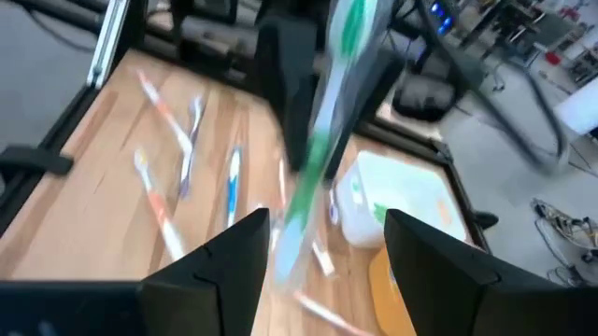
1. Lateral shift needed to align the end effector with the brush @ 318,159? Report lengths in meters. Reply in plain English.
Should be 0.002 metres to the left.
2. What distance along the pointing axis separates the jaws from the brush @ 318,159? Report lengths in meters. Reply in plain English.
The brush @ 318,159 is 0.037 metres ahead.
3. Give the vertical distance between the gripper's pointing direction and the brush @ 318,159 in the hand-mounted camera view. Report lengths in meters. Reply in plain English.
0.010 metres up.
